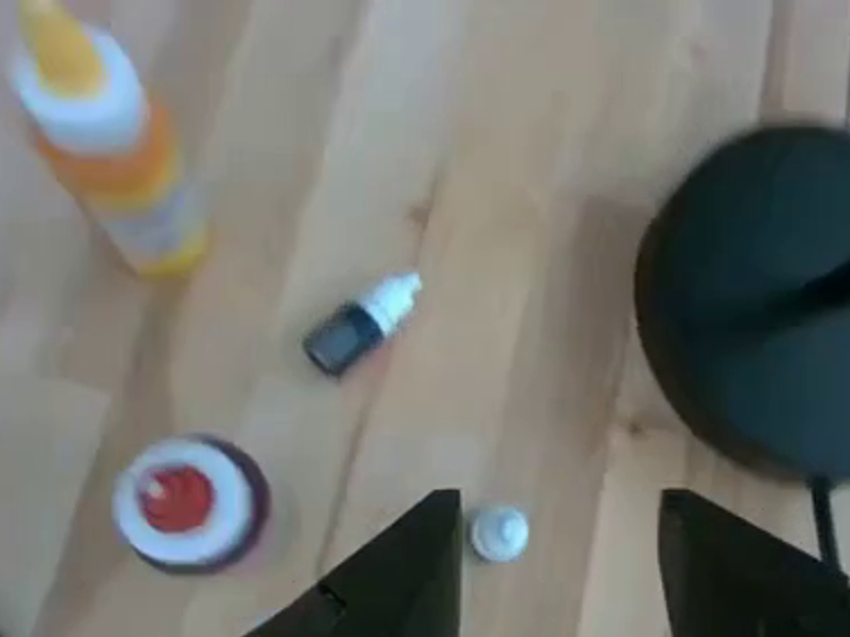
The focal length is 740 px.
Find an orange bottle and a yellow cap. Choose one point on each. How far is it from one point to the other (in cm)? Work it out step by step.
Orange bottle: pixel (105, 137), depth ≈ 18.3 cm
Yellow cap: pixel (60, 41), depth ≈ 16.5 cm
Offset in the image plane ≈ 1.5 cm
Depth offset = 18.3 - 16.5 = 1.8 cm
Distance = sqrt(offset in the image plane^2 + depth offset^2) = sqrt(1.5^2 + 1.8^2) = 2.3 cm
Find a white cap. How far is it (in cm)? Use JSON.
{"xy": [386, 302], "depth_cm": 26.5}
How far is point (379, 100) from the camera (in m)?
0.297
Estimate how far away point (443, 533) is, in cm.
9.0
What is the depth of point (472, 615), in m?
0.264
